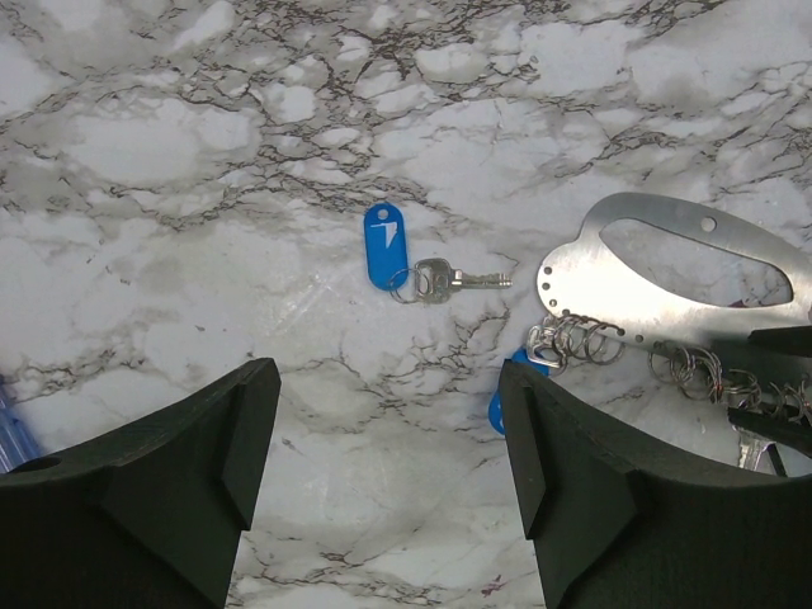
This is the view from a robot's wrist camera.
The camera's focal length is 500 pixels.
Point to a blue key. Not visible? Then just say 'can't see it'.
(388,245)

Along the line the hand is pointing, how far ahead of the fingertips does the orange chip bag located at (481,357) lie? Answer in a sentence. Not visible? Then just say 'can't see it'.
can't see it

